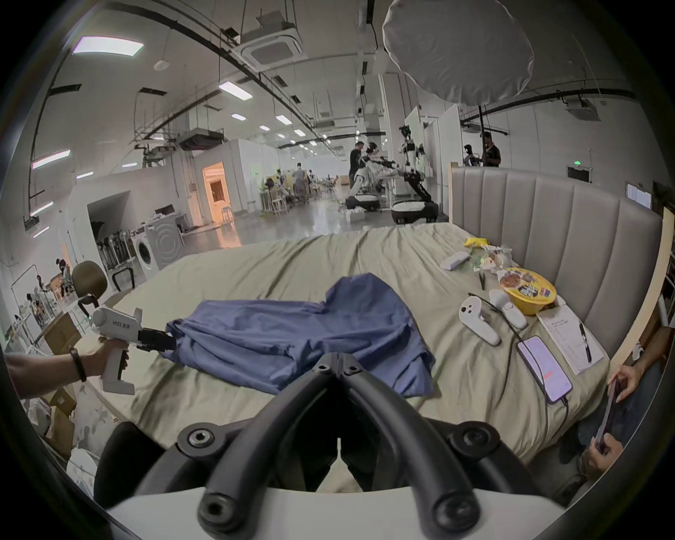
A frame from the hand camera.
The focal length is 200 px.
the spot at pixel (377, 131) depth (m) = 6.0
the spot at pixel (187, 188) behind the spot at pixel (425, 160) (depth) (m) = 2.5
camera depth of the spot at pixel (198, 381) (m) = 0.3
far object the spot at pixel (337, 187) vs the spot at pixel (439, 154) = spot at pixel (337, 187)
measured depth of the spot at pixel (231, 176) (m) = 6.1
